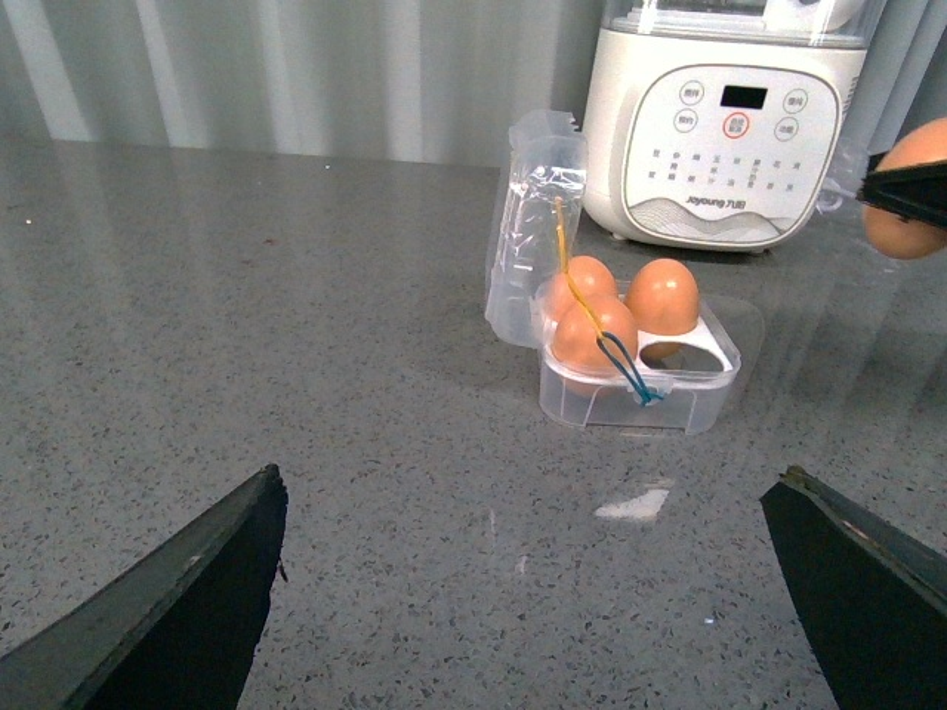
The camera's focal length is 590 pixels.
| end effector lateral offset to the egg @ column 898, row 237 | 17.5 cm right |
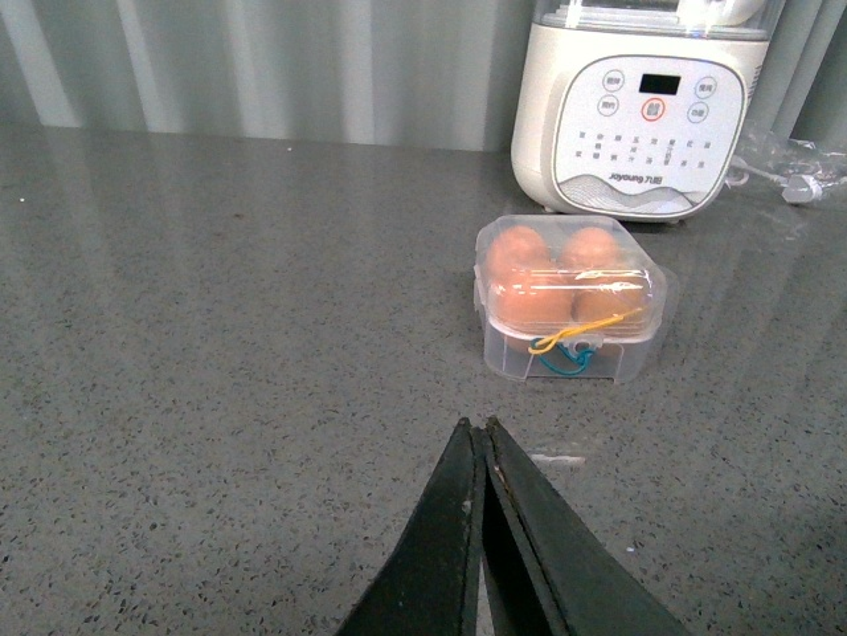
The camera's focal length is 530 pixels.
| end effector lateral offset to the egg @ column 519, row 245 | 4.9 cm right |
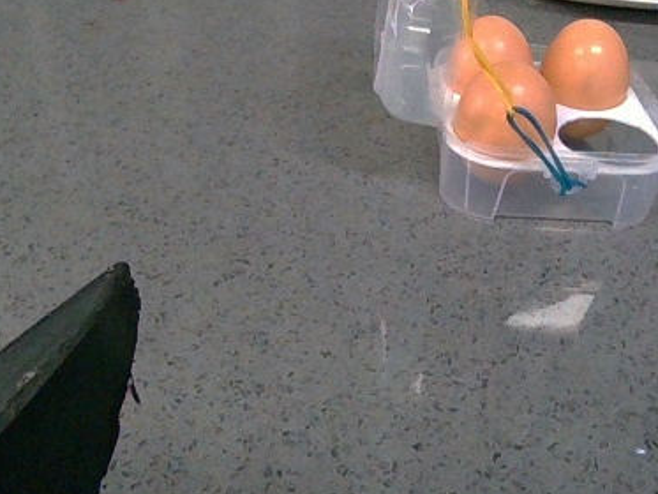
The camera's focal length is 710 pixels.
| end effector lateral offset to the egg @ column 500, row 39 | 5.4 cm right |
